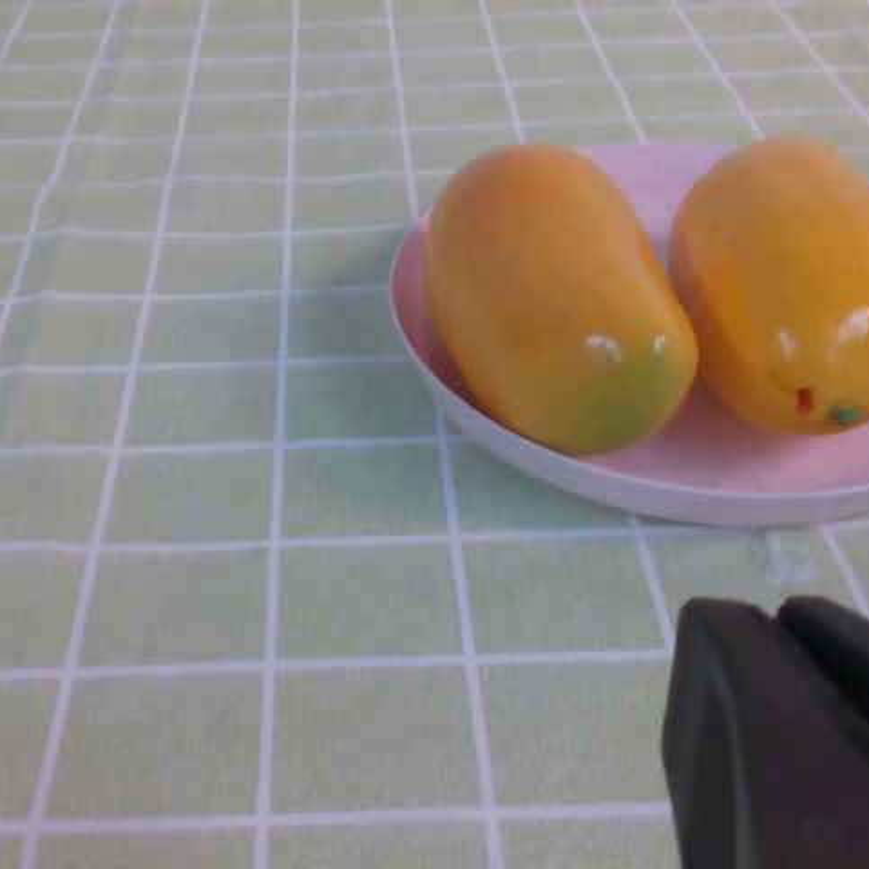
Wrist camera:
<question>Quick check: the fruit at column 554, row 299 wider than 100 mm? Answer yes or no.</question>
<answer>No</answer>
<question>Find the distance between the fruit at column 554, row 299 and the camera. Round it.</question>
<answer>28 cm</answer>
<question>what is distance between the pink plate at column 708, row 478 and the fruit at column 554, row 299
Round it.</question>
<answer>7 cm</answer>
